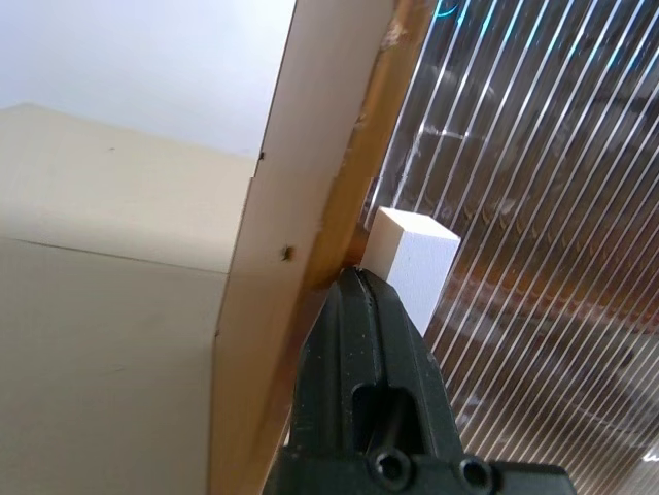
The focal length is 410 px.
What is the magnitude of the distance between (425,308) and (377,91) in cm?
5.5

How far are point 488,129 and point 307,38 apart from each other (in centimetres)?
7.8

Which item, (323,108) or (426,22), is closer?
(426,22)

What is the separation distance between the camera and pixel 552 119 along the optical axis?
0.117 m

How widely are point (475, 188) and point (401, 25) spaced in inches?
2.22

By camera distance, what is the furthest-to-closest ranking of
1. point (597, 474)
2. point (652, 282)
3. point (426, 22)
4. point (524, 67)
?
point (597, 474) > point (652, 282) > point (524, 67) > point (426, 22)

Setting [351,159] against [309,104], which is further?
[309,104]

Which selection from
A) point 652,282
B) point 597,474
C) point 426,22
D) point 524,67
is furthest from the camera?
point 597,474

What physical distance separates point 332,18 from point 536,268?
0.354ft

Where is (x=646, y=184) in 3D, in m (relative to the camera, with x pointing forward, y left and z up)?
(0.133, -0.105, 0.021)

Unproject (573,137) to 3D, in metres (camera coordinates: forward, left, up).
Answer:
(0.121, -0.073, 0.033)

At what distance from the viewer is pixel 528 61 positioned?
10.8 centimetres

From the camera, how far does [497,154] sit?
0.117m

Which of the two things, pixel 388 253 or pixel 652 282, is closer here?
pixel 388 253

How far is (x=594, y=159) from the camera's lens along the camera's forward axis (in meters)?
0.126

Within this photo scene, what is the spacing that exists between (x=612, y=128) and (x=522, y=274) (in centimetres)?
5.2

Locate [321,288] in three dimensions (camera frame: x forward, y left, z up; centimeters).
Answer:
(10.6, 0.2, -1.0)

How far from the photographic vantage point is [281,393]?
0.112m

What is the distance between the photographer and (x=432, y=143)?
11.2 centimetres

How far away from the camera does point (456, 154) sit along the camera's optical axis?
11.4 cm

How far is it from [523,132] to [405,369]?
83 millimetres

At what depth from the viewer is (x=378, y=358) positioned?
2.88 inches

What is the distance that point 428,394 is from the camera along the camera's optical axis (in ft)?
0.226
